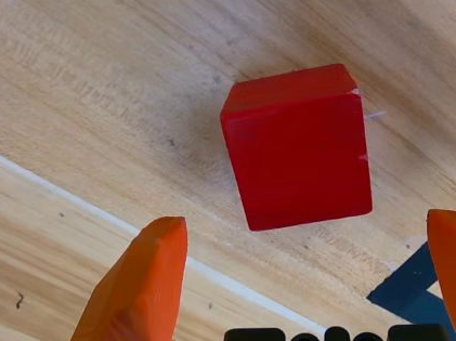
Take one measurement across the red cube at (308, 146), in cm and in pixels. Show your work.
Real size ≈ 3.9 cm
Opposite edges: (231, 160), (364, 136)
Apparent size = √((364 − 231)² + (160 − 136)²) = 135 px
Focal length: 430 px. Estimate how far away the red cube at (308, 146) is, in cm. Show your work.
Distance = focal length × real size ÷ apparent size = 430 × 3.9 ÷ 135 = 12.4 cm
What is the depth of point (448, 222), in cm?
13.1
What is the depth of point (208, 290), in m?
0.20
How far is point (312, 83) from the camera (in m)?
0.13
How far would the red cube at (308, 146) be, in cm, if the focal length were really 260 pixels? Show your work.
Distance = focal length × real size ÷ apparent size = 260 × 3.9 ÷ 135 = 7.5 cm
